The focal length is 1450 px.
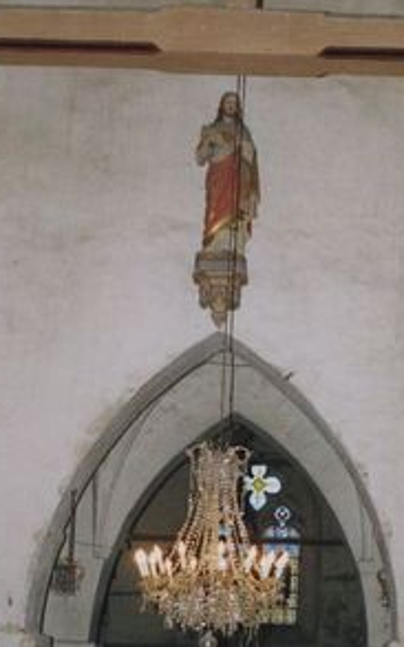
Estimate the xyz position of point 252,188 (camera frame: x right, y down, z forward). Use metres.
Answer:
(0.51, -1.34, 14.75)

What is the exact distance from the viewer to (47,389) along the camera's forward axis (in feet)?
47.8

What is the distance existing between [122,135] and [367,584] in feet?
21.1

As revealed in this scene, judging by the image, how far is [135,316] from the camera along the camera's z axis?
14.7m

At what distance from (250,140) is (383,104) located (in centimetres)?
143

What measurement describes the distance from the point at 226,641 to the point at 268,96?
45.7ft

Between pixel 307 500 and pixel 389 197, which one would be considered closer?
pixel 389 197

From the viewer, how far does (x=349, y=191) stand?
48.9ft

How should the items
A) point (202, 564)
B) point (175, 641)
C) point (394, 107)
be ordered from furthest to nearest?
1. point (175, 641)
2. point (394, 107)
3. point (202, 564)

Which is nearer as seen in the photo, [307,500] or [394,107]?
[394,107]

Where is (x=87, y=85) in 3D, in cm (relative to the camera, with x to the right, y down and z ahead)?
(-117, -243, 1526)

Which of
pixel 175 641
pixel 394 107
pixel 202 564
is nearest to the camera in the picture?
pixel 202 564

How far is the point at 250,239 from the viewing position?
48.5 ft

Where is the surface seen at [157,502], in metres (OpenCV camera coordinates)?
(-0.86, 3.48, 28.22)

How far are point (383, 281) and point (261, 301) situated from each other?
1237 mm

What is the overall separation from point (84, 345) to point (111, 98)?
259cm

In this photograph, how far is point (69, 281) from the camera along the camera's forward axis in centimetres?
1480

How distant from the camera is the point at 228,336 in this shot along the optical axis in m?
14.5

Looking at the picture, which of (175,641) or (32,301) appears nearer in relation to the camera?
(32,301)

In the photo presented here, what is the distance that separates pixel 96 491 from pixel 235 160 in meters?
5.94

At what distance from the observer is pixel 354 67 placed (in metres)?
8.40

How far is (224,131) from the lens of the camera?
14665mm

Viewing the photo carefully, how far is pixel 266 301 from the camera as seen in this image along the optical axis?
14.6 m
